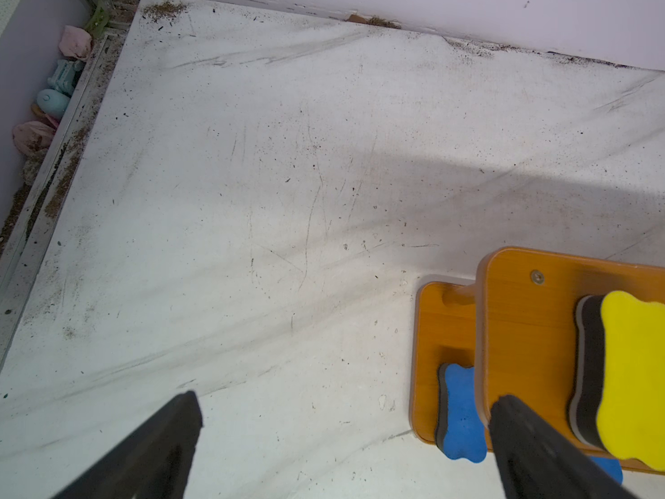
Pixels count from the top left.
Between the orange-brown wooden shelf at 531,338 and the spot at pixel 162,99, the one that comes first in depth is the orange-brown wooden shelf at 531,338.
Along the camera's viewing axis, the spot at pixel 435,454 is 27.4 centimeters out.
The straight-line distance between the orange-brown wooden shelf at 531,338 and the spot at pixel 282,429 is 22.2 centimeters.
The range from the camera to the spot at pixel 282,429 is 28.0 centimeters.
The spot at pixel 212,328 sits 30.1 centimeters from the camera.
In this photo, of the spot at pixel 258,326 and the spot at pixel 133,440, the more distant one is the spot at pixel 258,326.
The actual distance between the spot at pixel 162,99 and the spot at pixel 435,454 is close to 45.2 centimeters.
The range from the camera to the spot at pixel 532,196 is 33.0 centimeters.
